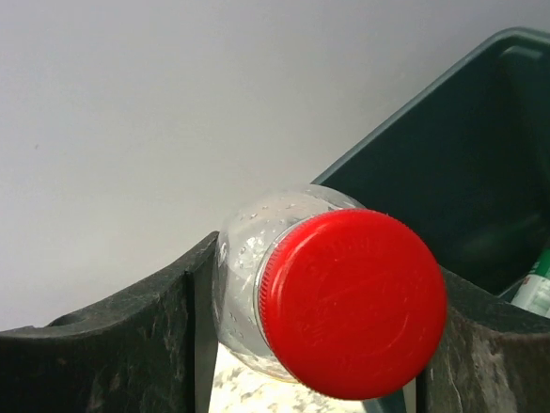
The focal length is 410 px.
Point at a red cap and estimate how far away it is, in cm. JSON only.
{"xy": [351, 290], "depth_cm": 7.3}
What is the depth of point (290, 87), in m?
0.460
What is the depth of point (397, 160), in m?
0.396
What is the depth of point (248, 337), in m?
0.106
